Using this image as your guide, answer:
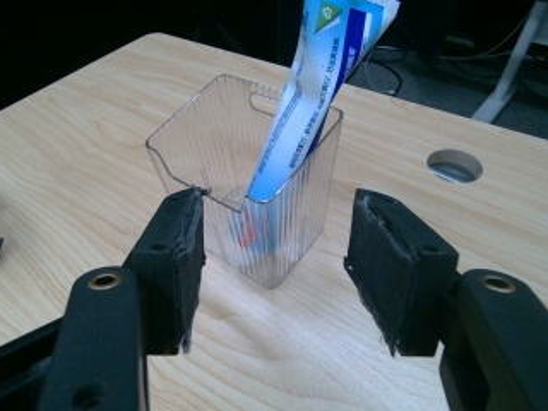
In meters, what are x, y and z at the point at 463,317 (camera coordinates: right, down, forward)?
(0.033, 0.020, 0.068)

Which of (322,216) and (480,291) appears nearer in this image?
(480,291)

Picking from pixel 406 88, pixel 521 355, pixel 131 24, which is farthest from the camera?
pixel 406 88

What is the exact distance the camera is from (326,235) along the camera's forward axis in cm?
32.3

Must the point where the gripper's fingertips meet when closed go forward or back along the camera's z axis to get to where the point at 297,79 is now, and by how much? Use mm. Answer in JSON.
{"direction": "forward", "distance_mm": 115}

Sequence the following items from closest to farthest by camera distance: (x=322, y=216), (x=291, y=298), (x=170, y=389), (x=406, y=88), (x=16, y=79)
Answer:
(x=170, y=389)
(x=291, y=298)
(x=322, y=216)
(x=16, y=79)
(x=406, y=88)

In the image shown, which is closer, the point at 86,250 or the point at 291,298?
the point at 291,298

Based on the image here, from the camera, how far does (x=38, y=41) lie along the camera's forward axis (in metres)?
0.800

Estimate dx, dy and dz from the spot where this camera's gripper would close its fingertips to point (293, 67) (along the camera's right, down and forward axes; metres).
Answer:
(0.011, -0.092, 0.119)

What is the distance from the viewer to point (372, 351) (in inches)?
10.07

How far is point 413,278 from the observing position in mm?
75

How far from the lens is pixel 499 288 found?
0.069 m

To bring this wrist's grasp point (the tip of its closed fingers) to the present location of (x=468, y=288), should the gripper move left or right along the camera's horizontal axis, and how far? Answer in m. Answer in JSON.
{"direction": "right", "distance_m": 0.034}

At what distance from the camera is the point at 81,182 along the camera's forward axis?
38.7 centimetres

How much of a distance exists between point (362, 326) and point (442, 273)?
0.684 feet

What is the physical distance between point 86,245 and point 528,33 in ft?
5.184

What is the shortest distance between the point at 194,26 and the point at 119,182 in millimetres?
1233

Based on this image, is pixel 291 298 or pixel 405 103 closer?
pixel 291 298

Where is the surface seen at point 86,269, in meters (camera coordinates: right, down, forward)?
(-0.163, 0.056, 0.311)

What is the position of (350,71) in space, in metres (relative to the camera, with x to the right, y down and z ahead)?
(0.042, -0.075, 0.211)

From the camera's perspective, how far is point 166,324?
0.074 meters

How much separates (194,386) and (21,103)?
1.603 feet

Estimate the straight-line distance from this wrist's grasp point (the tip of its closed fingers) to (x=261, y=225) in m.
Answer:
0.114

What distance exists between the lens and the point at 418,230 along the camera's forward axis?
0.269 ft

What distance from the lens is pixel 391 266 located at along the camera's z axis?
0.082 m

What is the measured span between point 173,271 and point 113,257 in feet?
0.908

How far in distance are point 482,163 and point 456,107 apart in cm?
131.5
